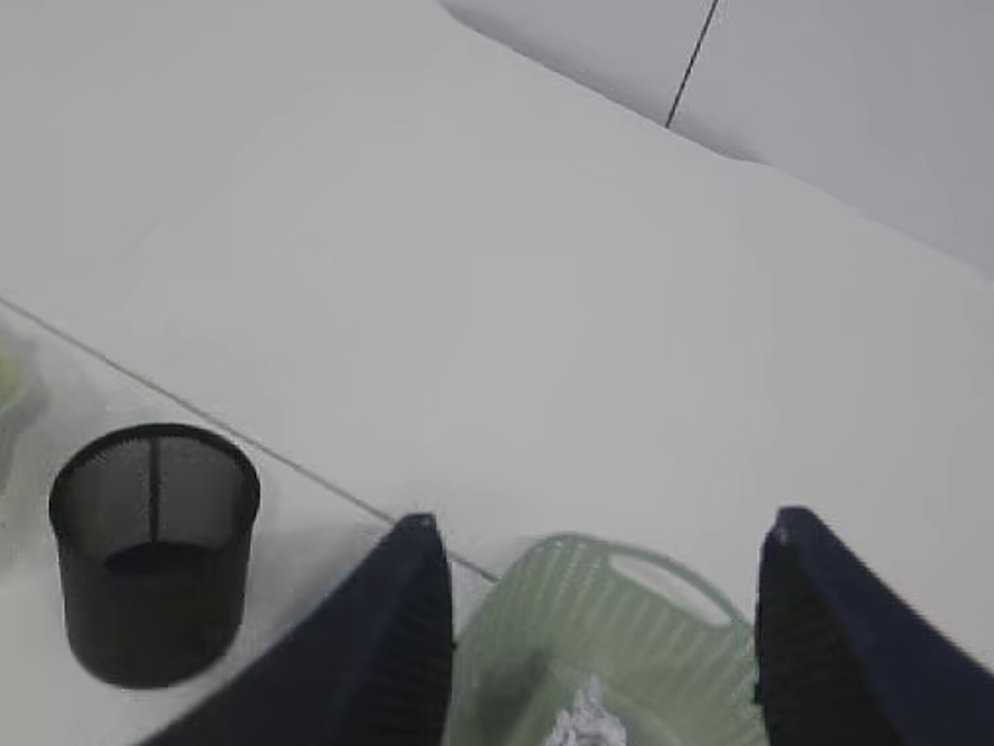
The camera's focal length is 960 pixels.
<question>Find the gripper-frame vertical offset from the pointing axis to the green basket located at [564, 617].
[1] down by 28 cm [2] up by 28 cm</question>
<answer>1</answer>
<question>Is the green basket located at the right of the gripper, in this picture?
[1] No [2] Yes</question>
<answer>1</answer>
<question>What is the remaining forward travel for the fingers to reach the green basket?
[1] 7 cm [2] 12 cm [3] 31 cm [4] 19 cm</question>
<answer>3</answer>
